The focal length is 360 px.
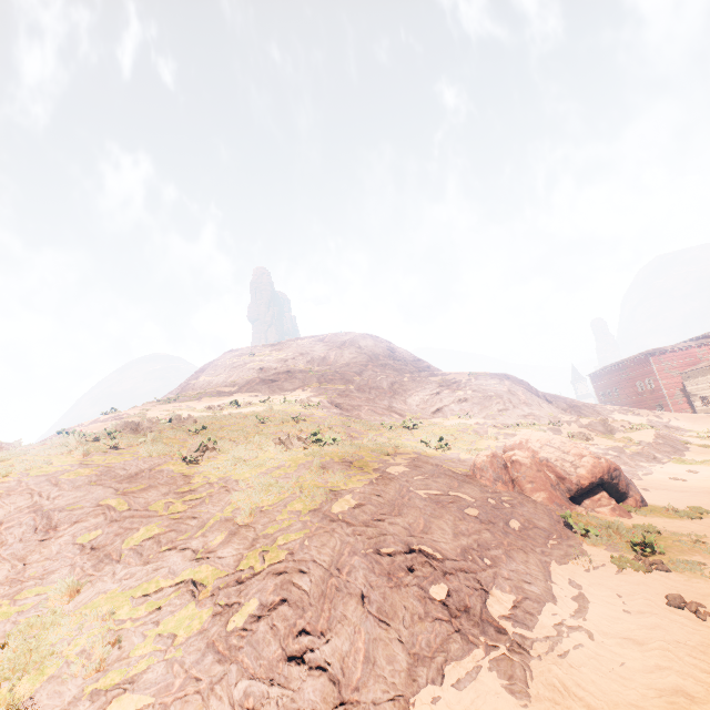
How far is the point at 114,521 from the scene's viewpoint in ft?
25.1

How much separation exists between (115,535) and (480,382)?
110 ft

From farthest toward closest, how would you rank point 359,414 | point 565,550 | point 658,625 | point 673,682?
1. point 359,414
2. point 565,550
3. point 658,625
4. point 673,682

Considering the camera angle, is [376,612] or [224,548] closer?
[376,612]

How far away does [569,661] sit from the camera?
5.23m

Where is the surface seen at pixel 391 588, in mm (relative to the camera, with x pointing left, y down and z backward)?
(-631, 4088, -6215)

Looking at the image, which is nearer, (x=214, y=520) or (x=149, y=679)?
(x=149, y=679)

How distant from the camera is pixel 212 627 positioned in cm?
533

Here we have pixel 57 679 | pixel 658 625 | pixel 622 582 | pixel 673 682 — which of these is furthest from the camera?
pixel 622 582

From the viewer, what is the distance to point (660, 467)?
61.0 ft

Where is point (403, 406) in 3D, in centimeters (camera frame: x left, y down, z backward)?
(-423, 452, -3111)

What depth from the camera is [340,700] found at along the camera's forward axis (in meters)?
4.75

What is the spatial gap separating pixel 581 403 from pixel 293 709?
47.4 metres

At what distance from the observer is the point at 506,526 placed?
28.9 ft

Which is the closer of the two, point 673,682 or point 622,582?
point 673,682

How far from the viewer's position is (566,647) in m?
5.49

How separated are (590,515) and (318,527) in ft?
27.5

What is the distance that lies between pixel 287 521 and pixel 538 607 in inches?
196

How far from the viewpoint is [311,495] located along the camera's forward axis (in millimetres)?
8539

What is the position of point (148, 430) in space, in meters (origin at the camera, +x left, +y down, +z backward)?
(7.51, 2.76, -12.89)

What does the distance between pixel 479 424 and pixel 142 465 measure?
69.5 feet

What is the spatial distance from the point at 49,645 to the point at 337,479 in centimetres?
592

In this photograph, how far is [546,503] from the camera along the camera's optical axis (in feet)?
35.0
